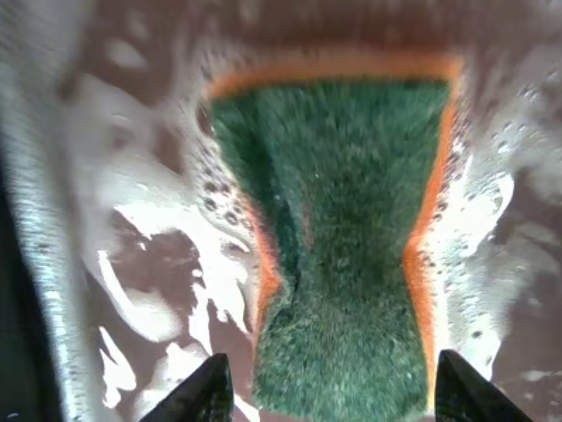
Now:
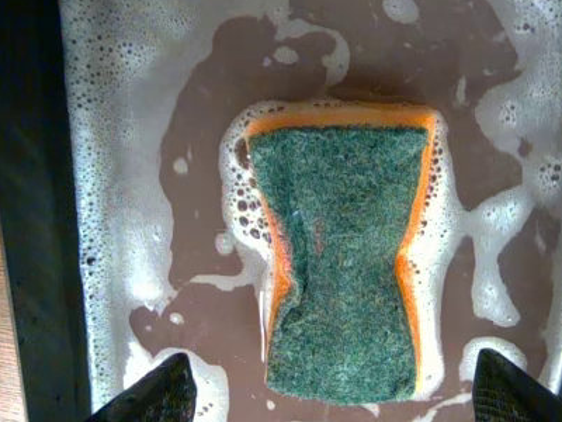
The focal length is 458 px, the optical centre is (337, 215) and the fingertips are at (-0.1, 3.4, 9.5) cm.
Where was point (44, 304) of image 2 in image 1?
out of view
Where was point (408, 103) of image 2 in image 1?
[423, 45]
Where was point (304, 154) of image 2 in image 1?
[282, 119]
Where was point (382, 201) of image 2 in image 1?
[388, 181]
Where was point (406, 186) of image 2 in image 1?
[420, 160]
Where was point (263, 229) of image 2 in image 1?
[240, 214]
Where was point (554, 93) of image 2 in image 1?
out of view
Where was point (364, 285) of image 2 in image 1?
[365, 287]
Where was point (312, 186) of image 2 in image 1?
[295, 162]
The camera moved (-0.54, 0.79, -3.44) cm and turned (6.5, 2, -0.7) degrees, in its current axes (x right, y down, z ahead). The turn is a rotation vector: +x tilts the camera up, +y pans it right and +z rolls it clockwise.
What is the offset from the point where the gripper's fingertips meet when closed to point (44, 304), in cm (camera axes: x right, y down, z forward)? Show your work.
Same point in image 1: out of view, so can't triangulate
Depth ≈ 15.7 cm
Right of the camera ≈ -10.2 cm
Down from the camera ≈ 3.1 cm
From the fingertips = (right, down, depth) − fingertips = (-10.2, 3.1, 15.7) − (-0.1, 3.4, 9.5) = (-10.1, -0.3, 6.2) cm
Between the fingers? no
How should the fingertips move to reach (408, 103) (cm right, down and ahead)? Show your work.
Same point in image 1: (423, 45)
Lens distortion: small
With the camera's turn undone = (423, 45) rotated by (-6.5, -2, 0.7) degrees = (406, 104)
Shift in x = 406 − 408 = -2 px, too small to triangulate
Depth ≈ 13.8 cm
Right of the camera = (x − centre x) × depth / focal length = (408 − 337) × 13.8 / 458 = 2.1 cm
Down from the camera = (y − centre y) × depth / focal length = (103 − 215) × 13.8 / 458 = -3.4 cm
From the fingertips = (right, down, depth) − fingertips = (2.1, -3.4, 13.8) − (-0.1, 3.4, 9.5) = (2.2, -6.8, 4.3) cm
Between the fingers? no
